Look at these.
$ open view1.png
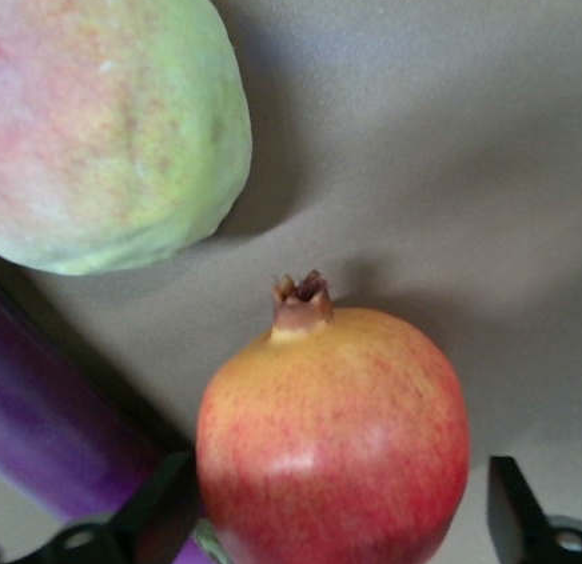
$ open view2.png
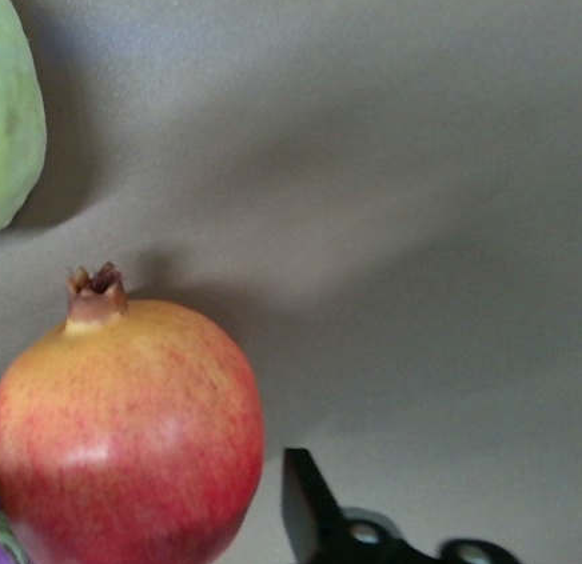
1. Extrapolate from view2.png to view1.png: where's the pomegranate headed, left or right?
right
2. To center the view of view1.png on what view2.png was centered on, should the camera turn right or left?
right
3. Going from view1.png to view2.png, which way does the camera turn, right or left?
right
